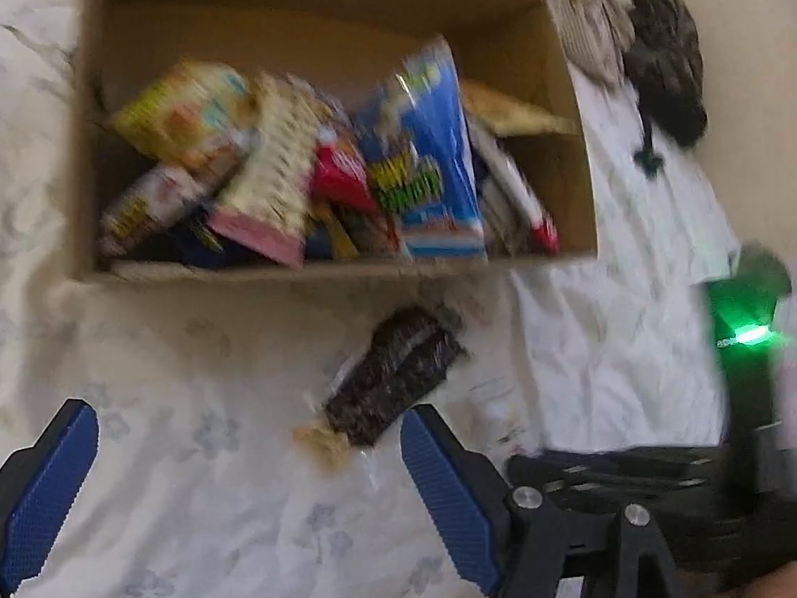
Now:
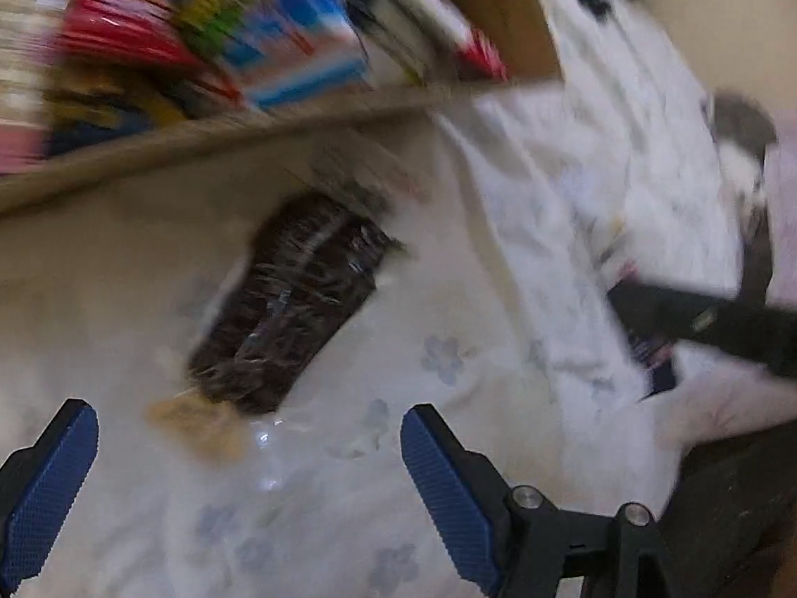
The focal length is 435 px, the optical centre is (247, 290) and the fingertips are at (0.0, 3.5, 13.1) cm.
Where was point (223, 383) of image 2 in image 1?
[344, 421]
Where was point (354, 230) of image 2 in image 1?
[439, 337]
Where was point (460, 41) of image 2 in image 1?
[534, 220]
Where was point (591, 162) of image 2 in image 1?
[613, 308]
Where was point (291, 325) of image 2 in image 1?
[393, 392]
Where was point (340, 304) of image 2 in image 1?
[423, 385]
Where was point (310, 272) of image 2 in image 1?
[409, 360]
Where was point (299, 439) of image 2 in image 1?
[384, 468]
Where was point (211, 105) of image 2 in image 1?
[374, 237]
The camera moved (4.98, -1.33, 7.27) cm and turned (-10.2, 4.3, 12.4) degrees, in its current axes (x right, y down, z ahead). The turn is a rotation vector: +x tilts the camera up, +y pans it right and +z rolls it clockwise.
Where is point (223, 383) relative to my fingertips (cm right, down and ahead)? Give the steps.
Match in image 1: (344, 421)
Lens distortion: too large to triangulate
Depth ≈ 14.5 cm
Right of the camera = (x − centre x) × depth / focal length = (223 − 247) × 14.5 / 435 = -0.8 cm
Down from the camera = (y − centre y) × depth / focal length = (383 − 290) × 14.5 / 435 = 3.1 cm
From the fingertips = (right, down, depth) − fingertips = (-0.8, 3.1, 14.5) − (0.0, 3.5, 13.1) = (-0.8, -0.4, 1.4) cm
Is that point where the fingertips would close? maybe
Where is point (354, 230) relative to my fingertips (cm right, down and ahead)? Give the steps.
Match in image 1: (439, 337)
Lens distortion: too large to triangulate
Depth ≈ 16.3 cm
Right of the camera = (x − centre x) × depth / focal length = (354 − 247) × 16.3 / 435 = 4.0 cm
Down from the camera = (y − centre y) × depth / focal length = (230 − 290) × 16.3 / 435 = -2.2 cm
From the fingertips = (right, down, depth) − fingertips = (4.0, -2.2, 16.3) − (0.0, 3.5, 13.1) = (4.0, -5.7, 3.2) cm
Is that point where the fingertips would close? no
